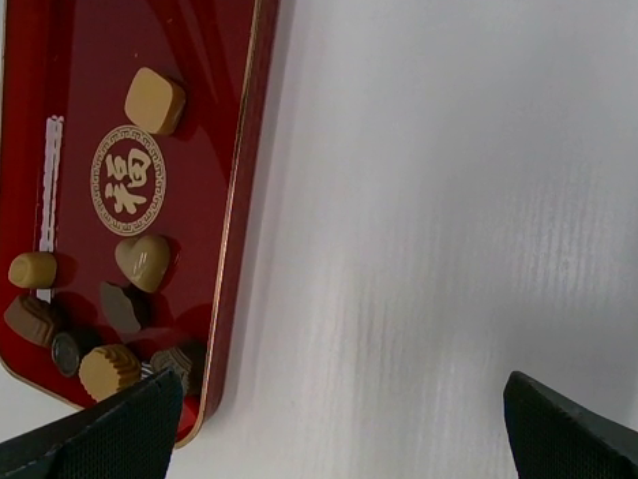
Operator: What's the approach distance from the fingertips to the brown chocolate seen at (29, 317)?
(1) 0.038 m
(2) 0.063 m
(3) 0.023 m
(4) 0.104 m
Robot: 4
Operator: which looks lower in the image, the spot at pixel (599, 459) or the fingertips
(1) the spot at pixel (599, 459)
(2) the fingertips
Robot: 1
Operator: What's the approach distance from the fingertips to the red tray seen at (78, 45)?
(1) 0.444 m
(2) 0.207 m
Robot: 2
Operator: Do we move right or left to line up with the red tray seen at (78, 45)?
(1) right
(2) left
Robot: 2
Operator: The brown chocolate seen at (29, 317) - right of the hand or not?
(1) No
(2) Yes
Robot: 1
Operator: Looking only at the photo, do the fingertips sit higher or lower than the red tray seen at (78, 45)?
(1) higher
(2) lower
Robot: 2
